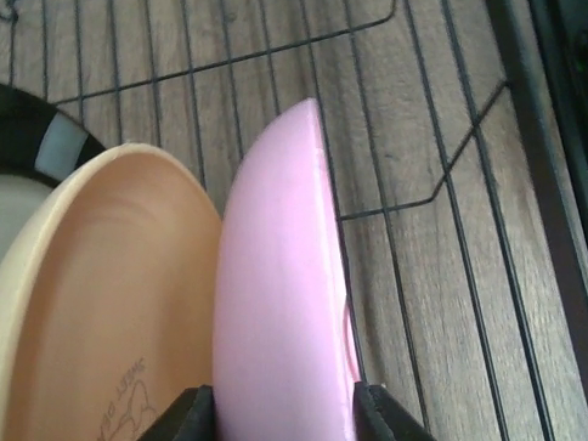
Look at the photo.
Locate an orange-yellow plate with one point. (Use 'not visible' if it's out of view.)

95,346

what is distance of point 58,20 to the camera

approximately 14.4 inches

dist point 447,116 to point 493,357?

approximately 5.8 inches

